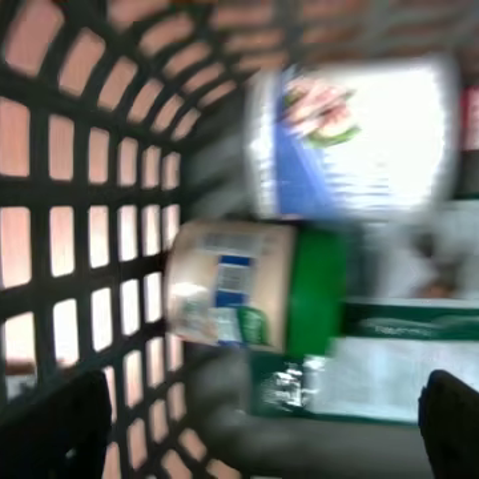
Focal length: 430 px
Q: Would pushing the green lid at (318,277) to the left, as seen from the camera, move it toward the barcode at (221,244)? Answer in JSON.
A: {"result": "yes"}
Q: If this photo were flipped vertically, which side of the barcode would the green lid appear on, right or left? Answer in JSON.
A: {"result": "right"}
